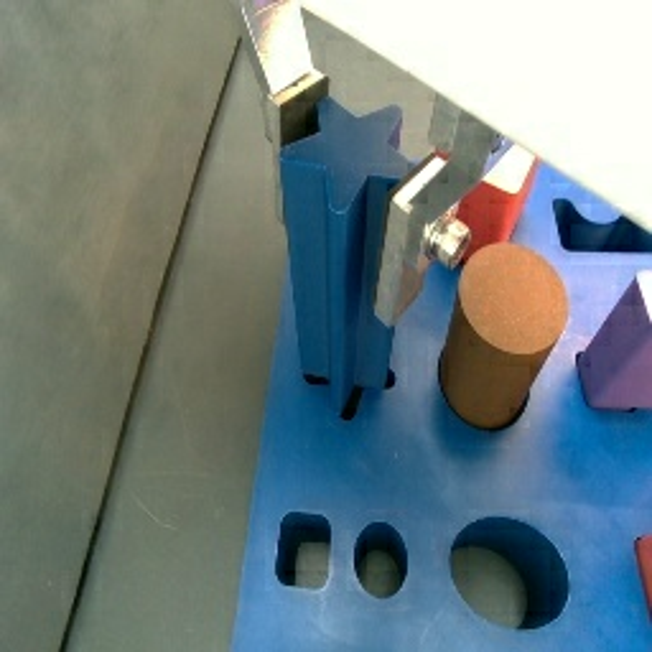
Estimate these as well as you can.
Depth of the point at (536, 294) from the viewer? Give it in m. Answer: about 0.153 m
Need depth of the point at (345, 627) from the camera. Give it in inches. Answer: about 6.2 in
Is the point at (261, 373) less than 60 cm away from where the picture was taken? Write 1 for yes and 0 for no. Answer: 1
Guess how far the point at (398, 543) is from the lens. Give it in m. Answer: about 0.180 m
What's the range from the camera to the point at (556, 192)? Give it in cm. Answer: about 24.0 cm
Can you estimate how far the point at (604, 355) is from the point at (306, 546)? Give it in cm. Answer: about 16.1 cm
